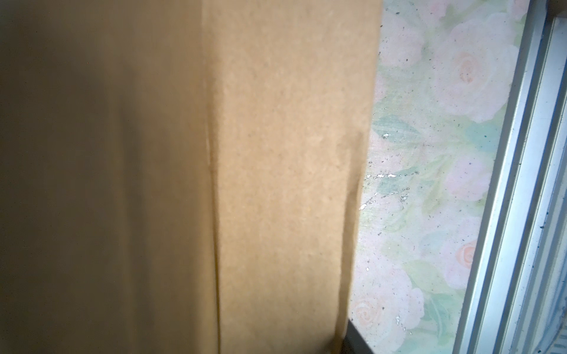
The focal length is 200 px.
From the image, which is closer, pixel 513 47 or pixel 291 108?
pixel 291 108

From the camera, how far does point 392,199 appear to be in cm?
22.3

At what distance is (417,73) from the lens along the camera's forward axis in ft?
0.681

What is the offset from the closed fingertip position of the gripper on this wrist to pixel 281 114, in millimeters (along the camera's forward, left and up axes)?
(-38, -2, 72)

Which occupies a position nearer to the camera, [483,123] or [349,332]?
[349,332]

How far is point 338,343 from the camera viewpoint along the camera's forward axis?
0.211 ft

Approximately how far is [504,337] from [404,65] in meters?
0.319

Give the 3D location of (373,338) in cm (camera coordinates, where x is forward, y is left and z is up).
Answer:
(24.2, -12.0, -16.6)

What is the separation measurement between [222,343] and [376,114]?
0.231m

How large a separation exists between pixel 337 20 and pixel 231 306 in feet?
0.273

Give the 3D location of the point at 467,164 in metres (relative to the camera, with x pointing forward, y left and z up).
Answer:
(0.216, -0.210, 0.030)

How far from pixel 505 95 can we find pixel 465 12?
0.089 meters

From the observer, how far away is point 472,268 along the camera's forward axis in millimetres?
229

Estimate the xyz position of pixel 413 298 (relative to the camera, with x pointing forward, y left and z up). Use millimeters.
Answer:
(235, -164, -117)

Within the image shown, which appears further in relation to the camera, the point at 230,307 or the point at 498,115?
the point at 498,115

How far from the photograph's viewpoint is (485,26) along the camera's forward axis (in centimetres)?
20.1

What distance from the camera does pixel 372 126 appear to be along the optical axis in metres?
0.215

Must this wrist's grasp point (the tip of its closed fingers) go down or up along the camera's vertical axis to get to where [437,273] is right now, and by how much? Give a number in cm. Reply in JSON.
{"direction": "down", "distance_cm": 3.6}

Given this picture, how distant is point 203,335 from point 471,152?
0.292m

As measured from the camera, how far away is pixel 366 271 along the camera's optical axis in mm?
233

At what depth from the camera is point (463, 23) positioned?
0.201 metres

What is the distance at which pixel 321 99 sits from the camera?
2.22 inches

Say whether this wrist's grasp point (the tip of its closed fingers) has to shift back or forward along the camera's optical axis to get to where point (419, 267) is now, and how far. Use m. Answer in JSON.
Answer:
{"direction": "forward", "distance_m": 0.137}

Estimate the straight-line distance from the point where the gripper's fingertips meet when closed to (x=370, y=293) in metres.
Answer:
0.191
